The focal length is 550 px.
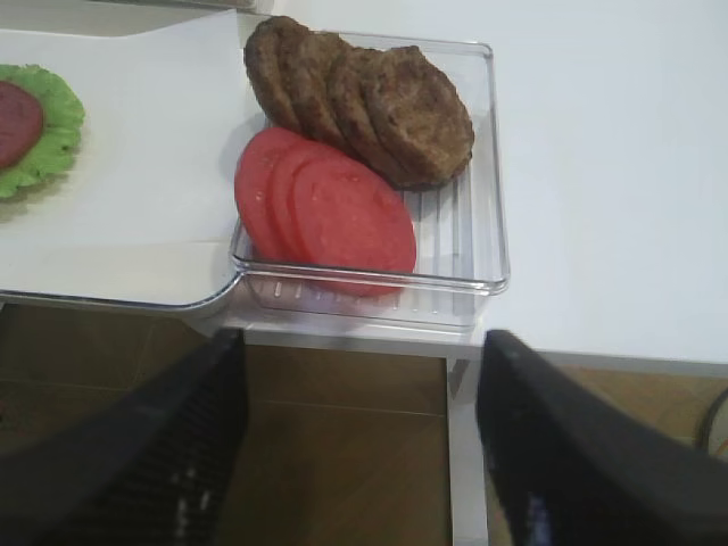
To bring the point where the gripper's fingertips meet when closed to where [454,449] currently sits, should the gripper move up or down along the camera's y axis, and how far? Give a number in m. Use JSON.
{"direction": "down", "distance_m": 0.331}

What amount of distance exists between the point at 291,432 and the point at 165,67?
0.808 metres

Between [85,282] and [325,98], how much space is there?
0.165 m

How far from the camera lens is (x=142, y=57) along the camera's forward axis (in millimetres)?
414

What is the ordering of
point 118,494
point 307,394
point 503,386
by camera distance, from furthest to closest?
point 307,394 > point 503,386 > point 118,494

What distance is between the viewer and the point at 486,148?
0.373 metres

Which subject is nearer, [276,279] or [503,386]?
[503,386]

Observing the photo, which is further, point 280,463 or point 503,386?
point 280,463

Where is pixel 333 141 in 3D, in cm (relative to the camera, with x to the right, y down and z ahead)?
(-1.9, -6.5, 31.4)

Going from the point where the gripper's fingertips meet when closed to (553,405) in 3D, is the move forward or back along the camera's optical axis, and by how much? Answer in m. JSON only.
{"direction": "back", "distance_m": 0.038}

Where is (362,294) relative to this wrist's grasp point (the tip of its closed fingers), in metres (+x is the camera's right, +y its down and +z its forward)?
(-0.002, -0.006, 0.160)

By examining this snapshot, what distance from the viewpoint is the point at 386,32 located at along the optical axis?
44.8cm

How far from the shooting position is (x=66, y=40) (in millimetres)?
424

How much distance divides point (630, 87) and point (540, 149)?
0.352 feet

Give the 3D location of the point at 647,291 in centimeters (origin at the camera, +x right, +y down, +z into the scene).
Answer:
(16.0, 2.1, 31.9)

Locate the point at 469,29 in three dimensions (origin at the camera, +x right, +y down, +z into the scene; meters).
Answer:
(0.083, -0.185, 0.457)

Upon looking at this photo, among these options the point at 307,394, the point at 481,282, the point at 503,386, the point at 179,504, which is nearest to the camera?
the point at 179,504

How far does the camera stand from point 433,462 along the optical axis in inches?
40.81

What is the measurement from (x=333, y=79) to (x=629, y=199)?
202mm

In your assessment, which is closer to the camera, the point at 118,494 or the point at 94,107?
the point at 118,494

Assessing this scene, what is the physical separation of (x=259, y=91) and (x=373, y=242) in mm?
104

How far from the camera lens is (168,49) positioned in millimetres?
420

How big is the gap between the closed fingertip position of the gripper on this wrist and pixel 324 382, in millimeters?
1030

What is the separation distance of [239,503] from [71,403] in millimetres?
380

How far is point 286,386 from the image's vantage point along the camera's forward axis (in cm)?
111.6

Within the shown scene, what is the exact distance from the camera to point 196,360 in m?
0.099

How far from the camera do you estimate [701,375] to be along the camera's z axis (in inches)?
11.80
